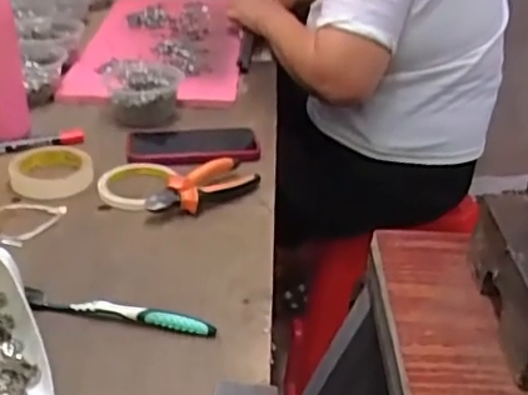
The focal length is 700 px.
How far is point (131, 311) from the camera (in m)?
0.611
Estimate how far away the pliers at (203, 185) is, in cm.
78.7
